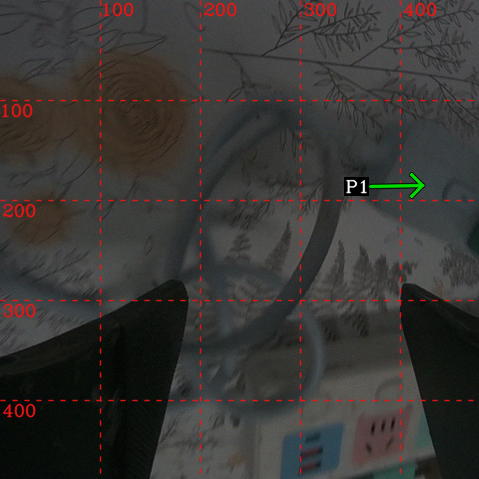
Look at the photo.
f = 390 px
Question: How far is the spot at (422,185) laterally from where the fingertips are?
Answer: right: 5.7 centimeters

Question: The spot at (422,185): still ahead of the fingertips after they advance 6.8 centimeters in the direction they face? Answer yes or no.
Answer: no

